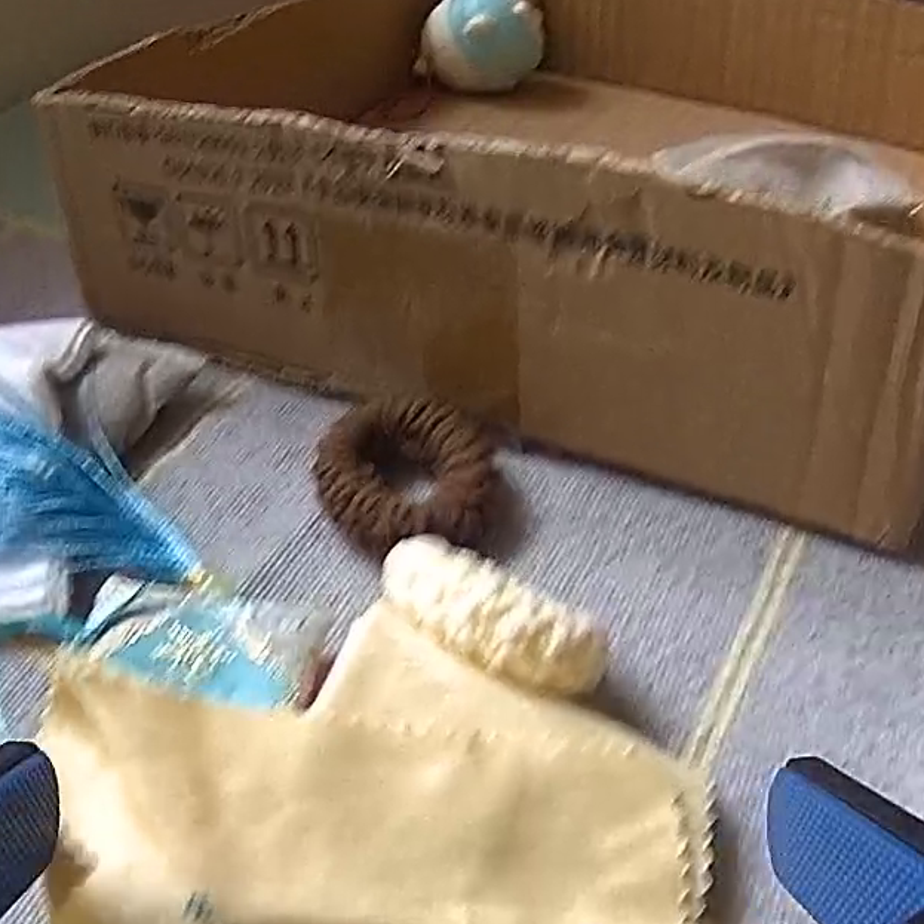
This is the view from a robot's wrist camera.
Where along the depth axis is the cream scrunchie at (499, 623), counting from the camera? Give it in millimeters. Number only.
197

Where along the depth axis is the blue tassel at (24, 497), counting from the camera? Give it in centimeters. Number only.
24.3

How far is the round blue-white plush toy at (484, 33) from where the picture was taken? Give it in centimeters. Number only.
41.1

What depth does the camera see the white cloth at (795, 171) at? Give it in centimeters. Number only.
32.5

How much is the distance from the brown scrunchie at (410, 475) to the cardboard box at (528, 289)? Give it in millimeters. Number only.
56

